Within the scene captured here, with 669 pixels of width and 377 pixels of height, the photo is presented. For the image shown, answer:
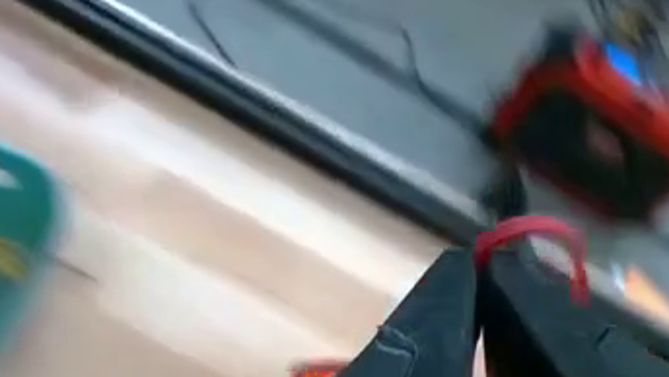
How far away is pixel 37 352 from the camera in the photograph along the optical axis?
0.309 meters

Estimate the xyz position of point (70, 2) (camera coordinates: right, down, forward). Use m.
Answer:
(-0.159, -0.114, 0.410)

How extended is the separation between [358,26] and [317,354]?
5.208 ft

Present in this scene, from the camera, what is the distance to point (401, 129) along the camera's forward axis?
1649 millimetres

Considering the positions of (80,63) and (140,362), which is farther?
(80,63)

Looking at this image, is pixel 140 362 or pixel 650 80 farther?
pixel 650 80

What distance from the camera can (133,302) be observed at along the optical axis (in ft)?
1.096

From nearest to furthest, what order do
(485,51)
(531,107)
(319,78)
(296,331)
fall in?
(296,331) → (531,107) → (319,78) → (485,51)

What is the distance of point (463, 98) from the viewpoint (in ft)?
5.891

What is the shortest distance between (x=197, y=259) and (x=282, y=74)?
1318mm

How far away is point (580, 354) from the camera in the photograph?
6.6 cm

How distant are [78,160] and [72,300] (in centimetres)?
8.3

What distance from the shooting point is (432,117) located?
1708 millimetres

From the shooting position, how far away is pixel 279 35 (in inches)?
67.12

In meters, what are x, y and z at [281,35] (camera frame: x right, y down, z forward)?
(-0.136, -0.406, 1.707)

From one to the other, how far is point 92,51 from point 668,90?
140.2 centimetres

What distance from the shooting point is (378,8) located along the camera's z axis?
6.230ft

